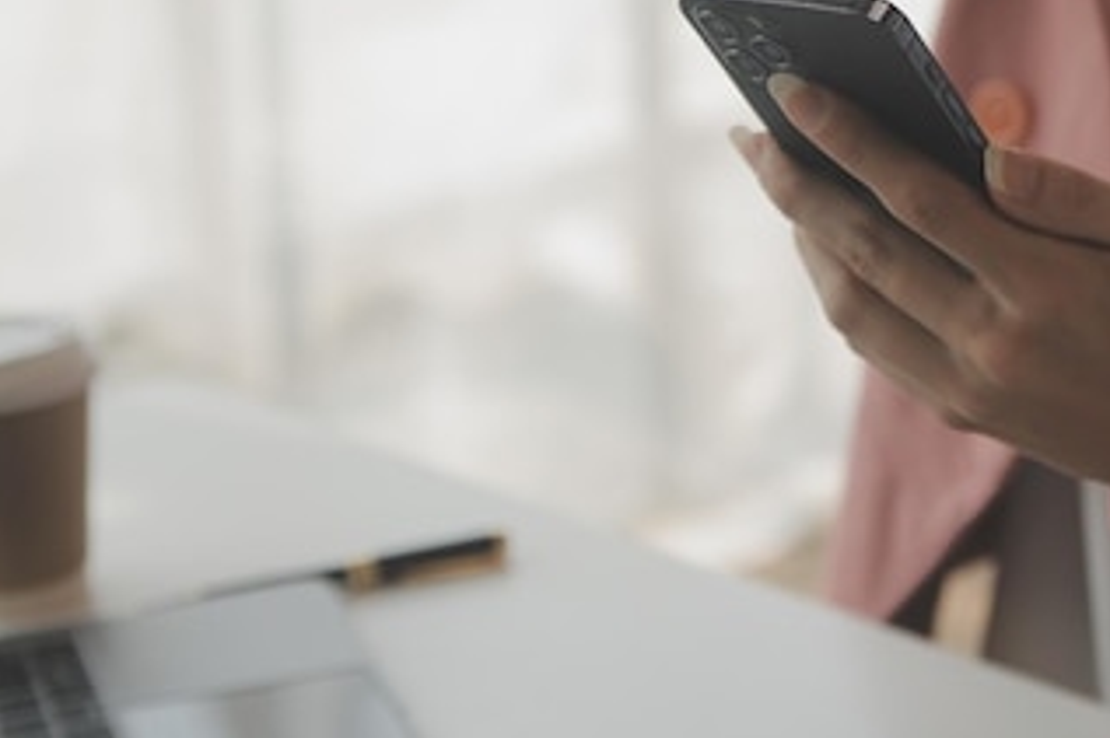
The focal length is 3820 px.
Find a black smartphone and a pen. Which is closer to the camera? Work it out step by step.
Black smartphone: at (835, 61), depth ~ 110.0 cm
Pen: at (397, 568), depth ~ 142.5 cm
Compare the depths: 110.0 < 142.5
Closer to the camera: black smartphone
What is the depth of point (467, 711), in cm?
131.6
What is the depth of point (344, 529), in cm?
147.7
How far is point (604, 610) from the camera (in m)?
1.400
